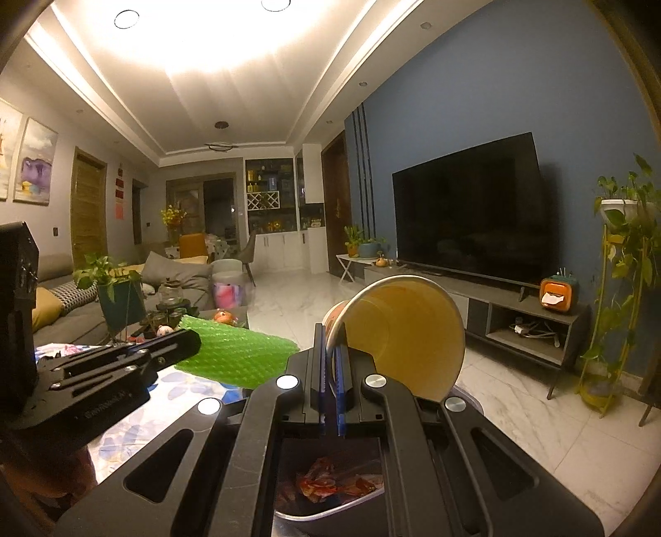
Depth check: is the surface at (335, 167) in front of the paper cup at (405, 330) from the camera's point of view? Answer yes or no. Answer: no
